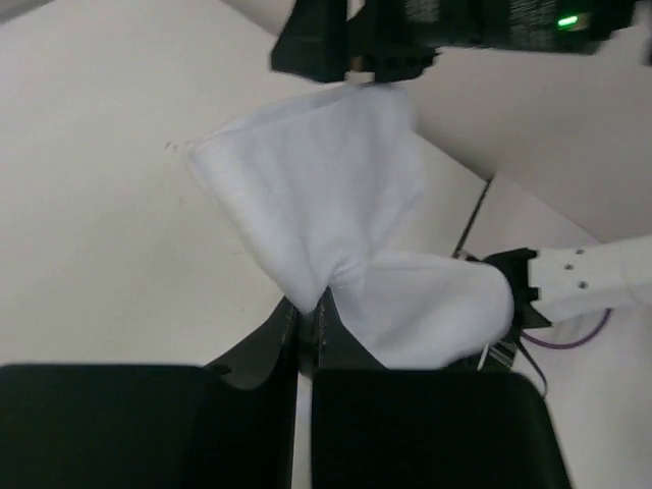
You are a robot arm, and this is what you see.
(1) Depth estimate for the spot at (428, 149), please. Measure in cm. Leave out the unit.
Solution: 65.1
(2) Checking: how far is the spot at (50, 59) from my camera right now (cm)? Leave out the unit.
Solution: 51.9
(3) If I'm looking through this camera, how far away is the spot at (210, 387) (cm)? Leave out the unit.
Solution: 3.8
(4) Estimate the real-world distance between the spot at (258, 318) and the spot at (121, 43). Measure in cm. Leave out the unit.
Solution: 44.1
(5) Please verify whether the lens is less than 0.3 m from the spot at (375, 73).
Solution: Yes
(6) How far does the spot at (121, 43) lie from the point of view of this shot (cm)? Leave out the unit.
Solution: 56.3
